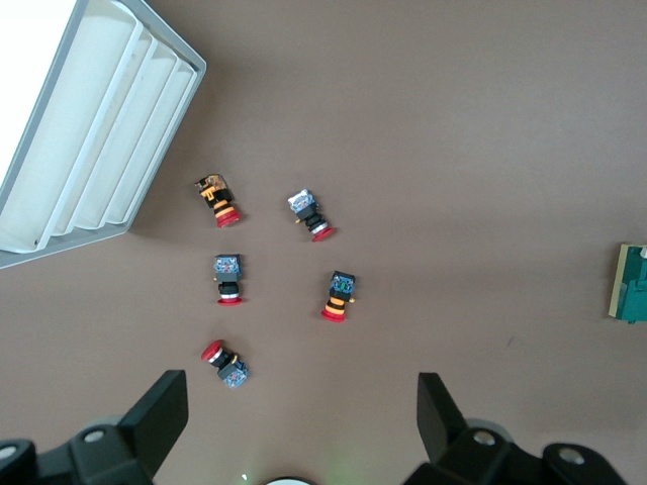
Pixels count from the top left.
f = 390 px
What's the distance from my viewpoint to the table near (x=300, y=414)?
67.3 cm.
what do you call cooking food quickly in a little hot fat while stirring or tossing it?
sautéing
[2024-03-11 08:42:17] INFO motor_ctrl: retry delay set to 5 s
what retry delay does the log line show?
the retry delay was set to 5 s.
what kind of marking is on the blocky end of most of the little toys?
a light blue printed design
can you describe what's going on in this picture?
five small toy-like pieces are scattered on a plain brownish surface. there's a white ridged thing with a grey frame in the top left and a teal object with a yellowish edge on the right. two black gripper fingers poke in from the bottom.
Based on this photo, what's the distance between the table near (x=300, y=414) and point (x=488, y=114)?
57.4 cm.
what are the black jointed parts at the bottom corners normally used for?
gripping and picking things up
